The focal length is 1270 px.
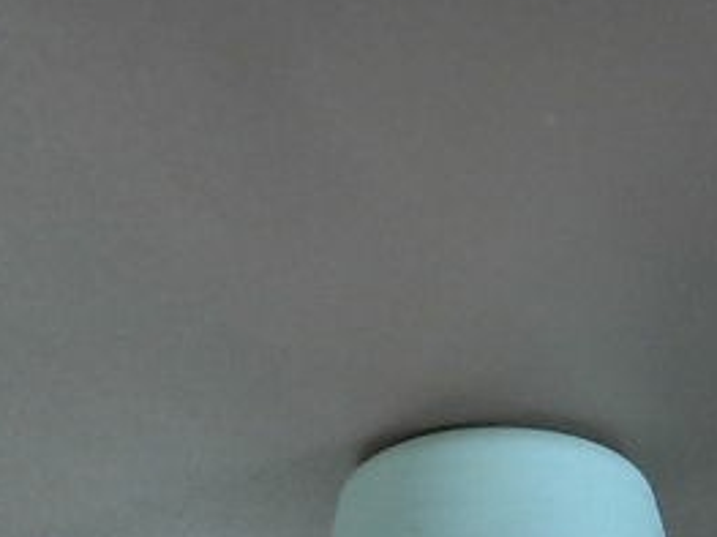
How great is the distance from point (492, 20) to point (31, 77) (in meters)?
0.050

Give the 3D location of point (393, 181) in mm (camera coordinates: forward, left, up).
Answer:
(151, -4, 10)

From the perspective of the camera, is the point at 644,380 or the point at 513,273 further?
the point at 644,380

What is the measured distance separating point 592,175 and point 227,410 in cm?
8.1

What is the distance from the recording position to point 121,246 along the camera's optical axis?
0.536ft

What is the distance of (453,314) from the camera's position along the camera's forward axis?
0.177 meters

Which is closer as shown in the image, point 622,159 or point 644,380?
point 622,159

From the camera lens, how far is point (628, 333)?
18.1 centimetres

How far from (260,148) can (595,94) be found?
38 millimetres

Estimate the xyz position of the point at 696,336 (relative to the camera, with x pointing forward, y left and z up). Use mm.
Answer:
(181, -48, -10)

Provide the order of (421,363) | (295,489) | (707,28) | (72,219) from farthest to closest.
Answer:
(295,489), (421,363), (72,219), (707,28)

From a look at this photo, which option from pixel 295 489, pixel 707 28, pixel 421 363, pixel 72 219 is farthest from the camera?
pixel 295 489

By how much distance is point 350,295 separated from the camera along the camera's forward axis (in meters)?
0.174

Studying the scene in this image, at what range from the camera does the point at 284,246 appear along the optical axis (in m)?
0.163

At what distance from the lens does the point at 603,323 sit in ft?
0.587

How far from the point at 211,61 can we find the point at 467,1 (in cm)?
2.8

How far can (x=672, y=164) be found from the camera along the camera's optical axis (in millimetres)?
147

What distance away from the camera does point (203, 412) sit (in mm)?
205

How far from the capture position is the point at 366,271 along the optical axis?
0.551ft

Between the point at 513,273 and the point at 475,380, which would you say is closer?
the point at 513,273

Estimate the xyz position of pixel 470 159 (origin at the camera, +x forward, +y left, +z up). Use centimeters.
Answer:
(14.7, -1.3, 1.3)

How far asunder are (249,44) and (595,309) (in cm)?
6.9

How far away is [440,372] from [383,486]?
0.024 m
